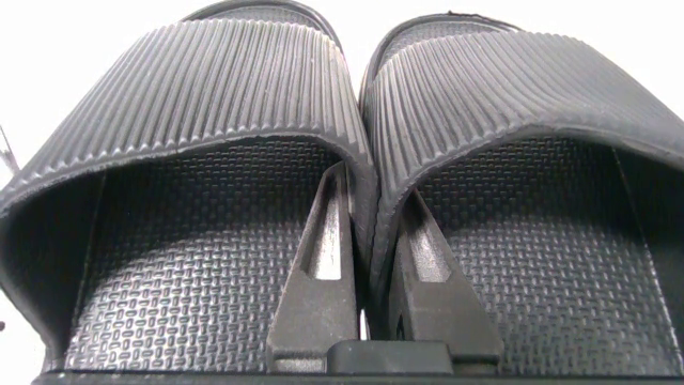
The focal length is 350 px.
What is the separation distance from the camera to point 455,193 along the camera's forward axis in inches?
5.13

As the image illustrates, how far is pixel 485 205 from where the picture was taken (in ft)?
0.441

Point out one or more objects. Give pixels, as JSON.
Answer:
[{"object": "black slippers", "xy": [223, 139]}]

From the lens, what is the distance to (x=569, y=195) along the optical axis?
0.137 metres

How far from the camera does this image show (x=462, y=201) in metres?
0.131

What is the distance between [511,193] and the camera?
14.1cm
